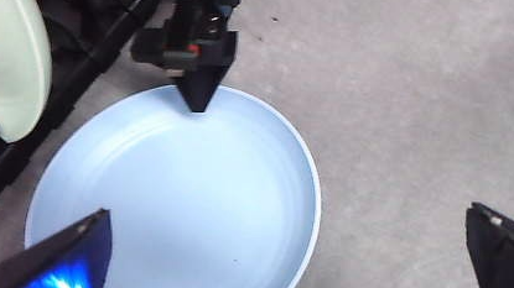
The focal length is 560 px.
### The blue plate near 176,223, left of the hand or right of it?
Left

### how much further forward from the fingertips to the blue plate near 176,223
23.4 cm

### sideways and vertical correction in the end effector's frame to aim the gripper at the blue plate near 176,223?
Left by 8.2 cm, then down by 14.4 cm

